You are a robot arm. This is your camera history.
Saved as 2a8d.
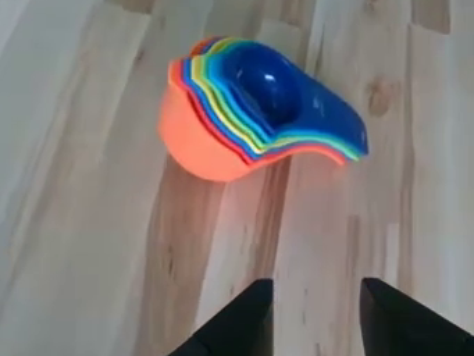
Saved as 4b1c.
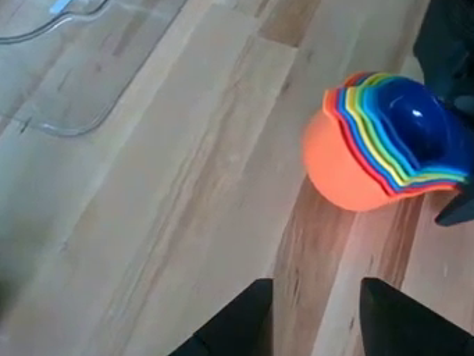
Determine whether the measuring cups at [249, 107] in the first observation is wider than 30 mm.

Yes

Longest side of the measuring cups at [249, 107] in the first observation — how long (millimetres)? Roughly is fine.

114 mm

